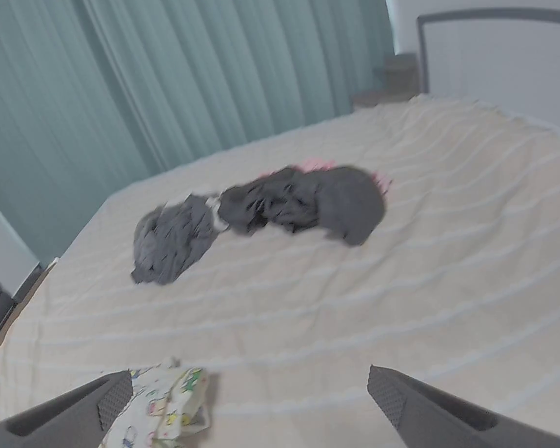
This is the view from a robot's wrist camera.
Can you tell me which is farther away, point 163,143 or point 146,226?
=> point 163,143
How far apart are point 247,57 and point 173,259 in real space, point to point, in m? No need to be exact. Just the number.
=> 1.3
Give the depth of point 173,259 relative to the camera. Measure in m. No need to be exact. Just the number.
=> 0.6
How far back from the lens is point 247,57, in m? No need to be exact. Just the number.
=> 1.3
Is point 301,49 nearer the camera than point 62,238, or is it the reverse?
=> point 301,49
